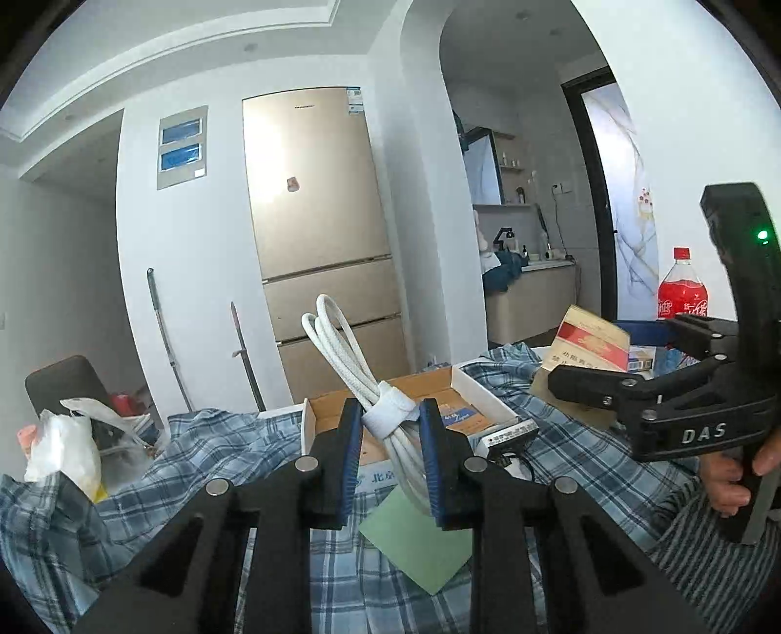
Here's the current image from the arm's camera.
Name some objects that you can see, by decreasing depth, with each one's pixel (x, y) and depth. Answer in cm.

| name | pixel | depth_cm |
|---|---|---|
| beige refrigerator | [319, 226] | 109.6 |
| open cardboard box | [466, 406] | 39.3 |
| green paper square | [430, 555] | 18.0 |
| open cardboard box | [583, 339] | 16.6 |

